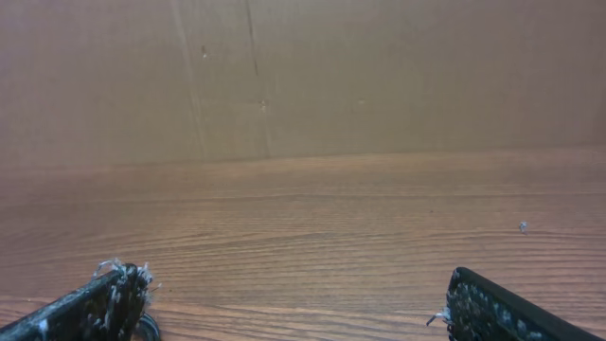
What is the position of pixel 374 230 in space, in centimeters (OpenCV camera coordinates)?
(9.6, 8.0, 39.7)

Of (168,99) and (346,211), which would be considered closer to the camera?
(346,211)

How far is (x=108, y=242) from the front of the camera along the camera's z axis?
1.440 ft

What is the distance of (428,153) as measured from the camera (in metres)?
0.59

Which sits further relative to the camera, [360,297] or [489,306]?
[360,297]

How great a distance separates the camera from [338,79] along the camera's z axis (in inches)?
22.12

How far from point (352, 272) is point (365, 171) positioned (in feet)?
0.80

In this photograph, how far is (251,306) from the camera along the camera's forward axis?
311mm

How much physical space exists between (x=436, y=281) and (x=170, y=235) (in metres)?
0.35

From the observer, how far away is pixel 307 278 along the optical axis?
33.6 cm

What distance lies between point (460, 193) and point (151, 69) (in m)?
0.60

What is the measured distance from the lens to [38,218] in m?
0.53

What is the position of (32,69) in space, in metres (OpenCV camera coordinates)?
(-0.559, -0.207, 0.636)

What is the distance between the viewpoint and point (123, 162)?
2.307 ft

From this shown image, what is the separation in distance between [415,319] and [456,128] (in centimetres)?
40.4

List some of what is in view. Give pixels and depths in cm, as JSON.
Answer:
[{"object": "creased brown cardboard wall", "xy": [379, 67], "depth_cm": 54.3}]

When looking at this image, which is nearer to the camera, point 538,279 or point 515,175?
point 538,279

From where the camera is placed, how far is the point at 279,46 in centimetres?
55.2
